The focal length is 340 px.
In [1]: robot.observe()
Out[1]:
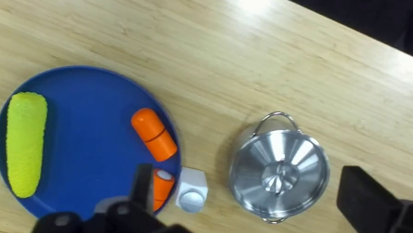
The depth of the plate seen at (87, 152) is 462 millimetres.
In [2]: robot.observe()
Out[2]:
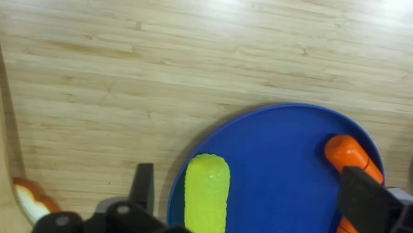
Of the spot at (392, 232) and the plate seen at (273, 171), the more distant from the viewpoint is the plate seen at (273, 171).
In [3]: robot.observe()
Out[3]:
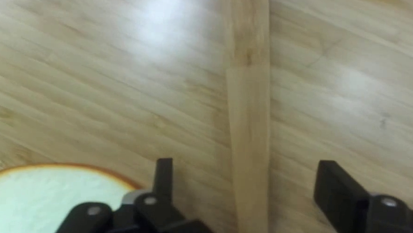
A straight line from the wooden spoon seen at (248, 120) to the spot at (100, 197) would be 87 millimetres long.
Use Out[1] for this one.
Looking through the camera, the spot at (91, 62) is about 423 millimetres away.
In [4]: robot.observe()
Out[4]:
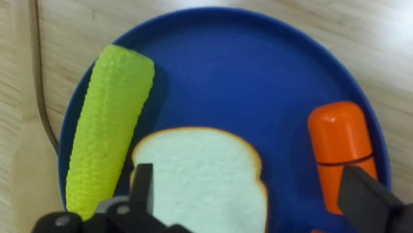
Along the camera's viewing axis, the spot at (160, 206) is 249 millimetres out.
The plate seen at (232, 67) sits 256 millimetres from the camera.
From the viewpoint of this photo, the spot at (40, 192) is 302 millimetres away.
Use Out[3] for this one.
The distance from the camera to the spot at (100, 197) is 174 millimetres.
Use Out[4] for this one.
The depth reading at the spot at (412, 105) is 232 millimetres.
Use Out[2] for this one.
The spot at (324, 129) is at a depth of 374 millimetres.
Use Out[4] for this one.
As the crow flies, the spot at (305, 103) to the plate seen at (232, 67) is 58 millimetres.
